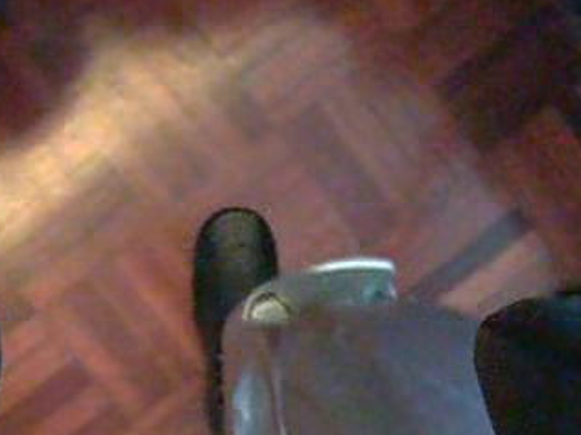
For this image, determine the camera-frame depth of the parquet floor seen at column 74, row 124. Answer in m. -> In this image, the depth of the parquet floor seen at column 74, row 124 is roughly 0.593 m.
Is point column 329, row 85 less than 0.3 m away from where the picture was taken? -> no
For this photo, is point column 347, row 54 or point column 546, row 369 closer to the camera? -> Checking point column 347, row 54 against point column 546, row 369, the one with less depth is point column 546, row 369.
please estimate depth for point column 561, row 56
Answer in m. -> By my estimate, point column 561, row 56 is 0.660 m from the camera.
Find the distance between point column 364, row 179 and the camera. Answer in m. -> Point column 364, row 179 appears at a camera distance of 0.633 m.
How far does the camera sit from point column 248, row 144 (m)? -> The distance from the camera to point column 248, row 144 comes out to 0.617 m.
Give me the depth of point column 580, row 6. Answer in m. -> Point column 580, row 6 lies at roughly 0.610 m from the camera.
